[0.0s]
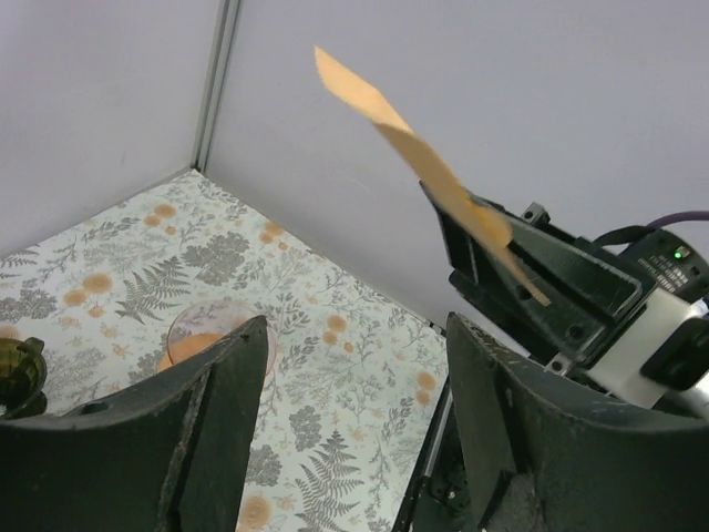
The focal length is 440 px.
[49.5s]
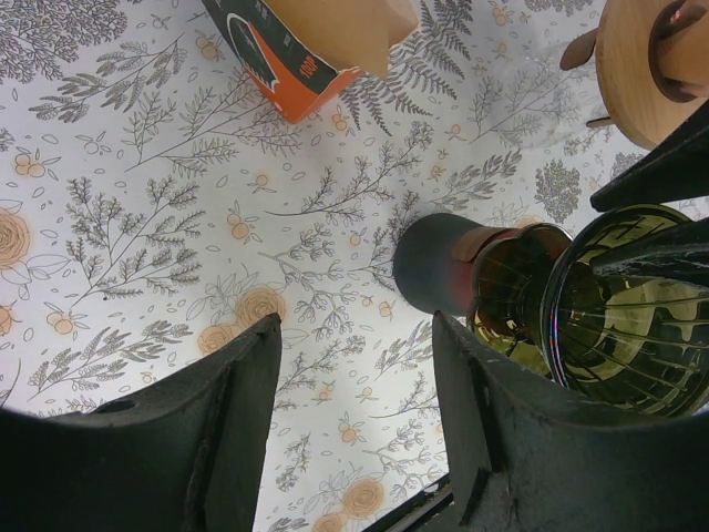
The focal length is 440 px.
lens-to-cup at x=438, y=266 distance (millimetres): 322
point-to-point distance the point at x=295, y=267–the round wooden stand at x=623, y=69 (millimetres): 261
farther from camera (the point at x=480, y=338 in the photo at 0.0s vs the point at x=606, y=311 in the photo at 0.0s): point at x=606, y=311 in the photo at 0.0s
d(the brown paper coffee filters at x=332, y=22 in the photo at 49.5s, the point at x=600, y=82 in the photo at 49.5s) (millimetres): 173
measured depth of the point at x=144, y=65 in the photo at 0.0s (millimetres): 705
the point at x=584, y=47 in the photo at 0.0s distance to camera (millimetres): 641
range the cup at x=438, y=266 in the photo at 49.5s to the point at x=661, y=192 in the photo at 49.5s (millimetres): 150
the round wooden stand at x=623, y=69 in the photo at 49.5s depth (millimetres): 260
